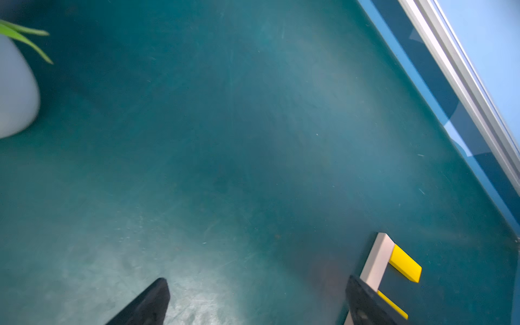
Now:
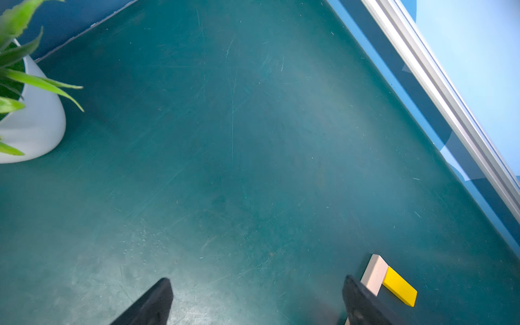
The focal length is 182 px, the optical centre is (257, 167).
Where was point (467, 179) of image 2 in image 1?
[469, 155]
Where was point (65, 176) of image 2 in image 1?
[45, 158]
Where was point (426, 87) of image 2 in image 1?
[436, 56]
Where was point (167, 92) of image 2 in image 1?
[156, 62]
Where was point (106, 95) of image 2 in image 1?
[85, 64]
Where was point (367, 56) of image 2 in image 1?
[373, 24]
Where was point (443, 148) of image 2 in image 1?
[447, 123]
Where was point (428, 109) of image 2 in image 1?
[435, 82]
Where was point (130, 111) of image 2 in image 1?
[115, 84]
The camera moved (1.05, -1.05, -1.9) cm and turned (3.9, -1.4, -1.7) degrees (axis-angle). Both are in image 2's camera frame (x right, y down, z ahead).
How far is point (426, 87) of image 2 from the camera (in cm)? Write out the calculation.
Same point in image 1: (436, 56)
Lens distortion: small, but non-square pixels can throw off triangulation
Estimated depth ~ 35.4 cm
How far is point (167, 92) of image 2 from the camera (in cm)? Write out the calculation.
Same point in image 1: (156, 62)
Lens distortion: small, but non-square pixels can throw off triangulation
Estimated depth ~ 23.5 cm
